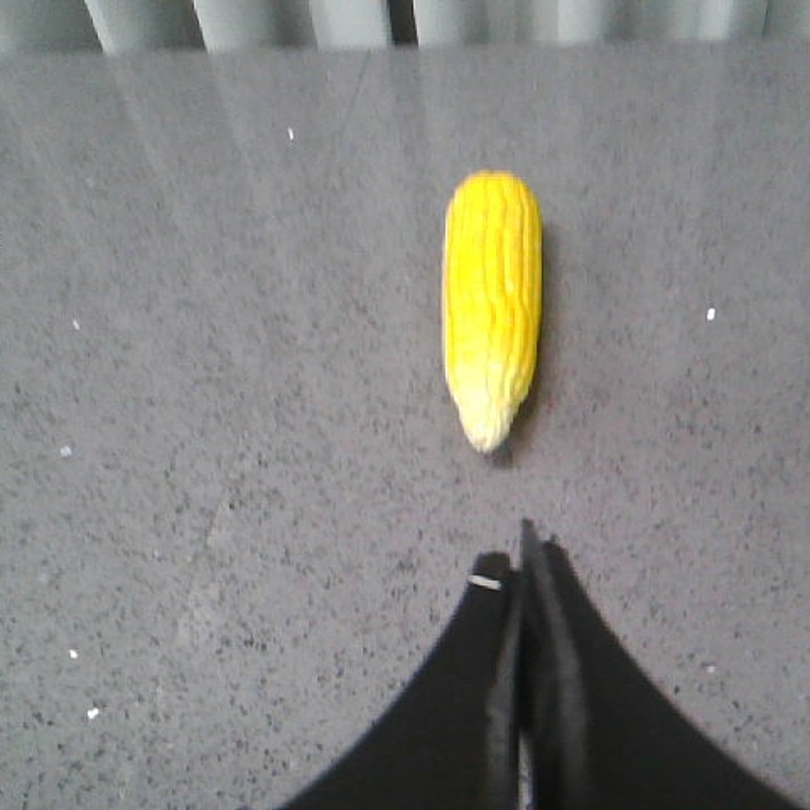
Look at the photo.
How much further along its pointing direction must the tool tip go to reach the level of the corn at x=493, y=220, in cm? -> 32.4 centimetres
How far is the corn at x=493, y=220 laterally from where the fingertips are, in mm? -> Left by 13 millimetres
